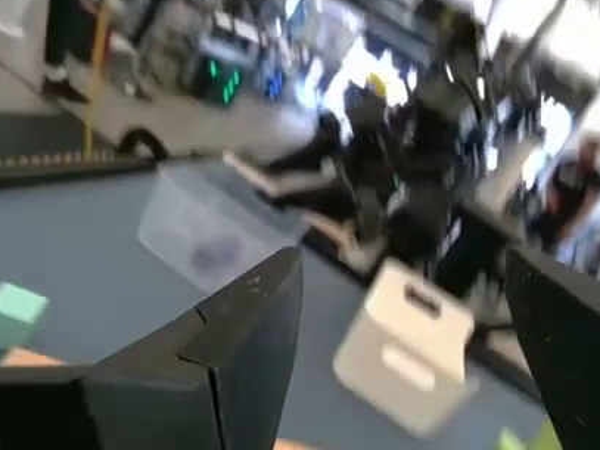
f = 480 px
How far forward of the tool tip is the teal cube, along the tool axis?
Answer: 16.5 cm
In the tool frame, what's the up-or-down component of the offset to the teal cube from the tool axis?
Answer: Down: 12.1 cm
Can you confirm the teal cube lies to the right of the end effector? Answer yes or no.
Answer: No
